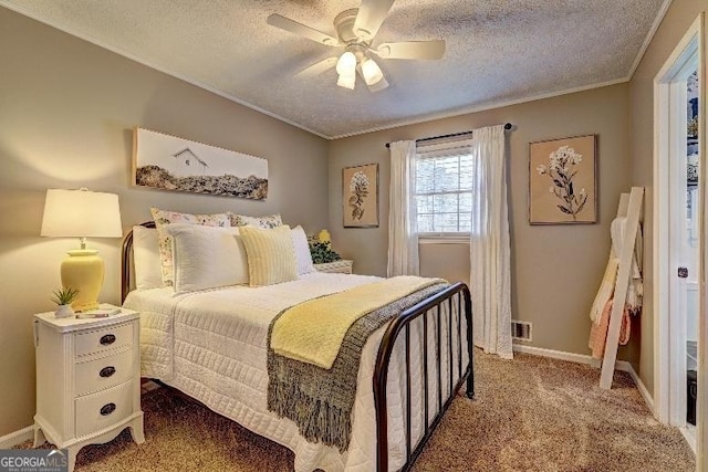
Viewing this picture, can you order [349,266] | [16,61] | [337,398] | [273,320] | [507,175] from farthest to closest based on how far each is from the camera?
1. [349,266]
2. [507,175]
3. [16,61]
4. [273,320]
5. [337,398]

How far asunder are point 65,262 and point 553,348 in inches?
144

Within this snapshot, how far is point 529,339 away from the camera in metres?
3.13

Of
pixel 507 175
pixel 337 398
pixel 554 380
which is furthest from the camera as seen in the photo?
pixel 507 175

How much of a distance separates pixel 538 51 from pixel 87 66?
9.73ft

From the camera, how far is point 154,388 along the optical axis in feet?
7.83

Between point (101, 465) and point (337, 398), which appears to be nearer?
point (337, 398)

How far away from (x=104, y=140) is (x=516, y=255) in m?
3.42

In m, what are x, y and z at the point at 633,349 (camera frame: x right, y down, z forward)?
(2.20, 0.90, 2.65)

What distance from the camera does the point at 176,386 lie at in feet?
6.23

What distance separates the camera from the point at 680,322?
6.32 feet

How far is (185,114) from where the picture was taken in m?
2.70

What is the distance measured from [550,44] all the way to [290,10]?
1.69 m

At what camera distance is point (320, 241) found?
13.1 feet

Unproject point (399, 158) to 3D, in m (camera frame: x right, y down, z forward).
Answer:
(0.51, -0.86, 3.73)

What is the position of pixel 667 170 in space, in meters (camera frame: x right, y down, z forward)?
(1.83, -0.38, 1.96)

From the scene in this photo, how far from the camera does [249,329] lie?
1.59 meters

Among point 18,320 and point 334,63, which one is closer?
point 18,320

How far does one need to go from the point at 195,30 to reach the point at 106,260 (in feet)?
5.15

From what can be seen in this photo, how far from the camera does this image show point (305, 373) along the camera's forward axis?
54.0 inches

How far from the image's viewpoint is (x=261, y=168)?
332cm

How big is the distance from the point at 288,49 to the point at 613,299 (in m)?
2.94
